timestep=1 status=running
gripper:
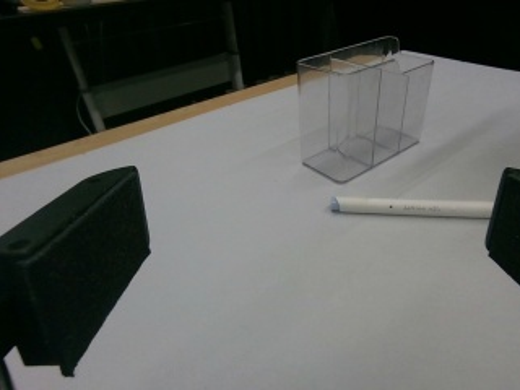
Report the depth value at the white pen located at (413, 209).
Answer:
0.271 m
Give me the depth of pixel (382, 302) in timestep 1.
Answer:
0.212 m
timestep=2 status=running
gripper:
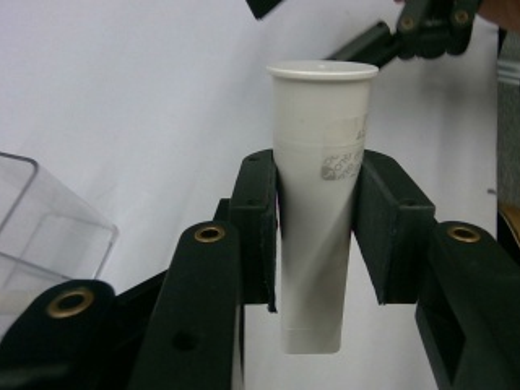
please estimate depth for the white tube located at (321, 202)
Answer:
0.098 m
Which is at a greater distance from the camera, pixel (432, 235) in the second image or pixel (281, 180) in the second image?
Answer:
pixel (281, 180) in the second image
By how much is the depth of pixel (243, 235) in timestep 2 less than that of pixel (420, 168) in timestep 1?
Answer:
0.252 m
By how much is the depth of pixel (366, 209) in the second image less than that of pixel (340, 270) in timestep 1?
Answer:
0.144 m
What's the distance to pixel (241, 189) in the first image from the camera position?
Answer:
0.338 m
